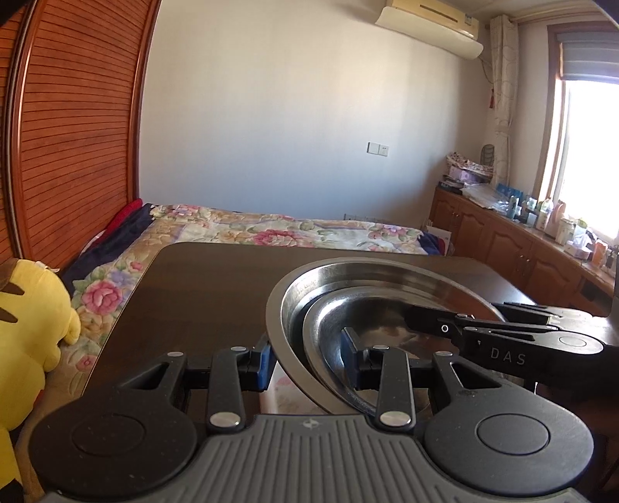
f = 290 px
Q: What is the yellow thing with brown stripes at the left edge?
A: A plush toy
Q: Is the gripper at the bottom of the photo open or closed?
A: Open
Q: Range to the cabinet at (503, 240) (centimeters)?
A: 145.9
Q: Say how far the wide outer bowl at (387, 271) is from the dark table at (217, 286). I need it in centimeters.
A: 23.6
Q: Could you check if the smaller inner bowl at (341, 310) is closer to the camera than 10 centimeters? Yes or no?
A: no
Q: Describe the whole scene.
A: A black gripper reaches over a dark table in a bedroom, with shiny metal bowls in front of it and another black gripper coming in from the right. Behind the table is a bed with a floral cover, with a yellow plush toy and a reddish-brown slatted wooden panel on the left. On the right, wooden cabinets with cluttered tops stand beneath a bright window, and an air conditioner hangs high on the pale wall.
